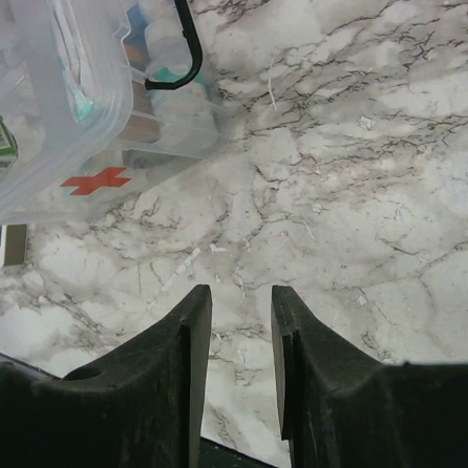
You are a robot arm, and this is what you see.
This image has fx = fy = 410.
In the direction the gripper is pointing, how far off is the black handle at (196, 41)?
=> It's 18.5 cm.
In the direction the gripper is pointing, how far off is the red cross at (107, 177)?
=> It's 17.3 cm.
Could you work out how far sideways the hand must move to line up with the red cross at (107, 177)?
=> 11.4 cm to the left, approximately.
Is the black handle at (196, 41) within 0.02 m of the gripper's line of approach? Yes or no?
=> no
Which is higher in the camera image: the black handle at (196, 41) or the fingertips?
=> In the camera image, the black handle at (196, 41) appears higher than the fingertips.
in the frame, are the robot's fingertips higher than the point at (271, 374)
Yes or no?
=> Yes.
